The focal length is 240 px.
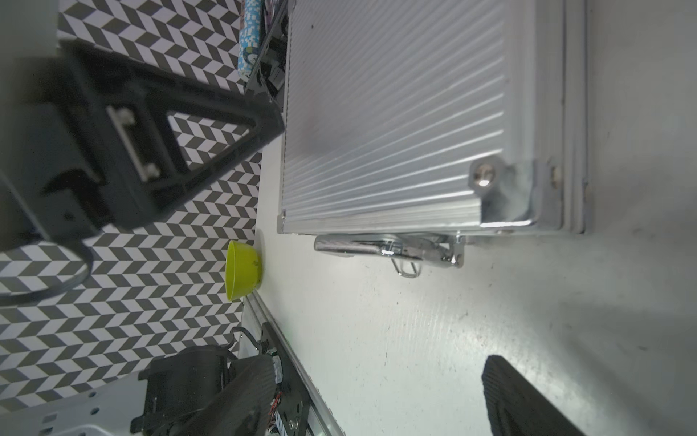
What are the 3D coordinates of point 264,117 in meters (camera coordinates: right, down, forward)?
(-0.055, -0.061, 0.149)

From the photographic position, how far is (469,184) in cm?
7.2

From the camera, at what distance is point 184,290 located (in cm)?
55.8

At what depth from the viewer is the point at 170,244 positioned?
1.726 ft

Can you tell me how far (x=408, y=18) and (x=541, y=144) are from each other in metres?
0.077

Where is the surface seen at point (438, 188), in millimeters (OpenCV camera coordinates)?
(29, -12, 85)

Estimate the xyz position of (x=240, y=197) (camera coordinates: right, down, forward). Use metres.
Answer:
(-0.277, -0.060, 0.588)

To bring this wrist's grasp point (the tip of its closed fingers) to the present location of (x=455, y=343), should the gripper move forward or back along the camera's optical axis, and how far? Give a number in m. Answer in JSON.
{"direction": "forward", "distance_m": 0.041}

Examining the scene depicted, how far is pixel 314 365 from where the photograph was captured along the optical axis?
277mm

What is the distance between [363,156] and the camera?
0.401 ft

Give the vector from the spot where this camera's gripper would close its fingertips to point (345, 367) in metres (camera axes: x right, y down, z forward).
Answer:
(-0.014, 0.077, 0.139)

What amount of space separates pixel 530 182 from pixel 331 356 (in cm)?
24.4

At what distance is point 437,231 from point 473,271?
0.053m

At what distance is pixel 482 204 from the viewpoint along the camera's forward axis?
0.233ft

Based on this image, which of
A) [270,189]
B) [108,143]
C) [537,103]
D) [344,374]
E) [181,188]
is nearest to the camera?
[537,103]

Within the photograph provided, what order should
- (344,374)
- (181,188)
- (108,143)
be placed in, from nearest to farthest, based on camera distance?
(108,143) < (181,188) < (344,374)

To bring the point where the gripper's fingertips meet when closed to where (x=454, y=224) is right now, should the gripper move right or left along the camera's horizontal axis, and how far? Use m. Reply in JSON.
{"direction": "right", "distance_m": 0.027}

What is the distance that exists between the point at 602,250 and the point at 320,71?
172 millimetres

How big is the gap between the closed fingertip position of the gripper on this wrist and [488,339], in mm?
65

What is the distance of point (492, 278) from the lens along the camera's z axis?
0.119 meters

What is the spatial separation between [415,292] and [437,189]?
0.317 feet

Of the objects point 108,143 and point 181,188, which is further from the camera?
point 181,188

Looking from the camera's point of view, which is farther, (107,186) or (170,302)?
(170,302)

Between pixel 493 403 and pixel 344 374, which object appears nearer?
pixel 493 403

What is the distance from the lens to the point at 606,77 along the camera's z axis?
0.294 feet

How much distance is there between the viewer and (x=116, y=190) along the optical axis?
10.5 centimetres
